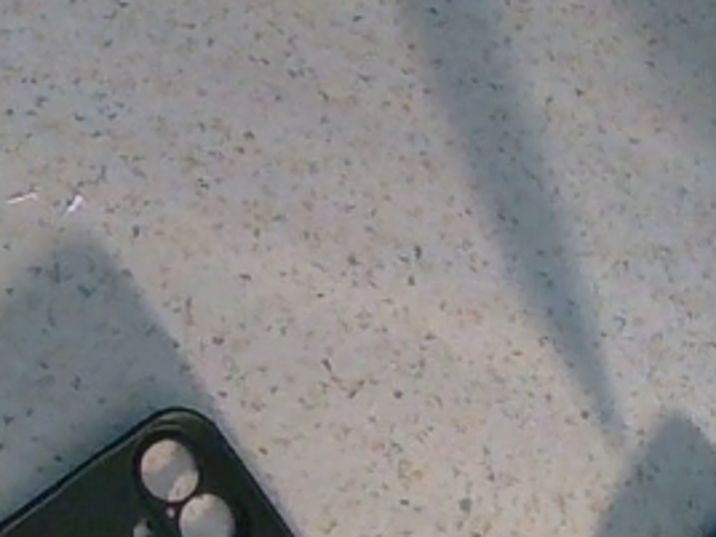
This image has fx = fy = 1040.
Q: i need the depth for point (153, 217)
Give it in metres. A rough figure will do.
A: 0.31 m
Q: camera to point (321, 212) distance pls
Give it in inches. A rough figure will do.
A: 13 in
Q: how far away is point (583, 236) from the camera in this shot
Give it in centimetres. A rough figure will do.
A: 40 cm
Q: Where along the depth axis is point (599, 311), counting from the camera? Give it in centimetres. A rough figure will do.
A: 39 cm
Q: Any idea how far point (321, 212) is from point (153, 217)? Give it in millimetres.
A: 59 mm
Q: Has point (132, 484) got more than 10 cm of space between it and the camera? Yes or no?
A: yes
